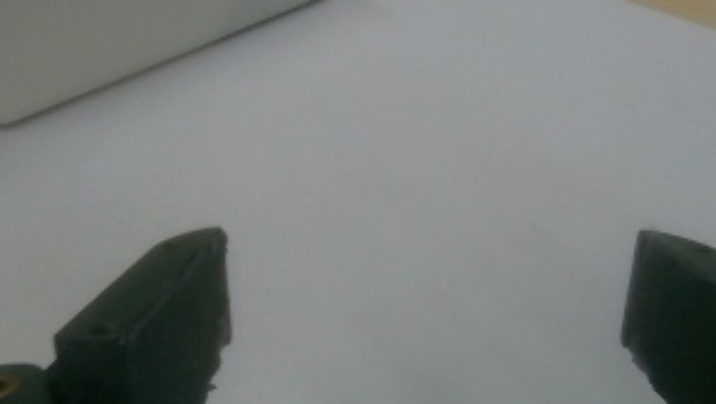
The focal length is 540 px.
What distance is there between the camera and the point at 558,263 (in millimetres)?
221

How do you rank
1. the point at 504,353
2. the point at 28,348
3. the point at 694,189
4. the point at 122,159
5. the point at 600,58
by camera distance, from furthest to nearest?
1. the point at 600,58
2. the point at 122,159
3. the point at 694,189
4. the point at 28,348
5. the point at 504,353

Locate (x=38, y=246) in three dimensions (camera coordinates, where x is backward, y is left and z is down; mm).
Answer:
(-256, 149, 21)

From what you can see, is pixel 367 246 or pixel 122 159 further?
pixel 122 159

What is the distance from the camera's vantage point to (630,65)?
1.038 feet

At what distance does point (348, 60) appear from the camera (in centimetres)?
34.9

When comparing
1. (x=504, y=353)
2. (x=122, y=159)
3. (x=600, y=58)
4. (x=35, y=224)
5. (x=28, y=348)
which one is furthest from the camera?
(x=600, y=58)

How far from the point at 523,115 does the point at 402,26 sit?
0.126m

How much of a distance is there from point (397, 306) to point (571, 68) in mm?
197

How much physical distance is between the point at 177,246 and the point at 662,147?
0.839 ft

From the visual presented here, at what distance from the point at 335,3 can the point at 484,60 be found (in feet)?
0.437

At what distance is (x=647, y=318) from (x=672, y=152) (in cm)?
20.6

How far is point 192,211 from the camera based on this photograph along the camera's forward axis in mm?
263

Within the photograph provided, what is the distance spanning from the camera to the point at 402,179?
26.6cm

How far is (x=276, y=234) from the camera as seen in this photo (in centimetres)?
24.8

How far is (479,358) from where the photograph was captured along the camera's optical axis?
0.195 metres

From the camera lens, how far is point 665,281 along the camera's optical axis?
85 mm

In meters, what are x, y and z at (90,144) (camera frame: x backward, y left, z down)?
(-0.309, 0.150, -0.032)

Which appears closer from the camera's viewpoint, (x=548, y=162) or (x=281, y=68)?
(x=548, y=162)

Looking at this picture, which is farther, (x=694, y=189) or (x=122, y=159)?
(x=122, y=159)

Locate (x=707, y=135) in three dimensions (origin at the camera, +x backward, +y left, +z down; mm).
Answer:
(-266, -177, -34)

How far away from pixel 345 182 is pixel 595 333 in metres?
0.133

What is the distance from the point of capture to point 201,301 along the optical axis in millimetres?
82
